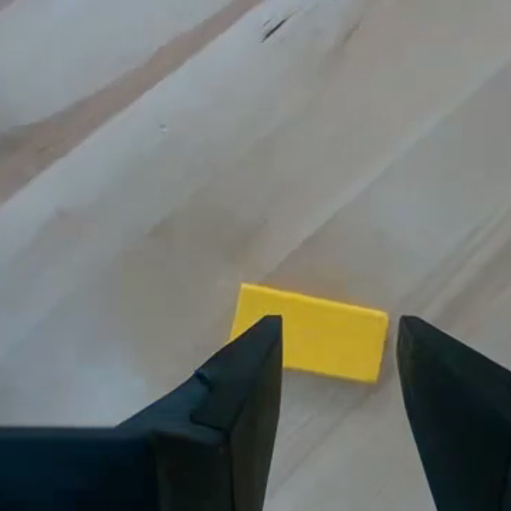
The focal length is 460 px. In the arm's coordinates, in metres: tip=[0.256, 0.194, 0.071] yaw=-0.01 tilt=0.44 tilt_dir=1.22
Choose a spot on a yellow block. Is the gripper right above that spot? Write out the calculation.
Yellow block: at (335, 332)
Going straight down, the gripper lands at: (303, 319)
Error right in the picture ≈ 0.013 m
Error up in the picture ≈ -0.005 m
Picture right, in the arm's axes = (cos(yaw), sin(yaw)) = (cos(-0.01), sin(-0.01)) = (1.000, -0.010)
Picture up, in the arm's axes = (-sin(yaw), cos(yaw)) = (0.010, 1.000)
Move = error right * picture right + error up * picture up = 0.013 * (1.000, -0.010) + (-0.005) * (0.010, 1.000) = (0.013, -0.005) m
Goal = tip + move = (0.256, 0.194) + (0.013, -0.005) = (0.269, 0.189) m
Distance to move = sqrt(0.013^2 + (-0.005)^2) = 0.014 m
Lined up (within 0.02 m)? 0.014 < 0.02, so yes
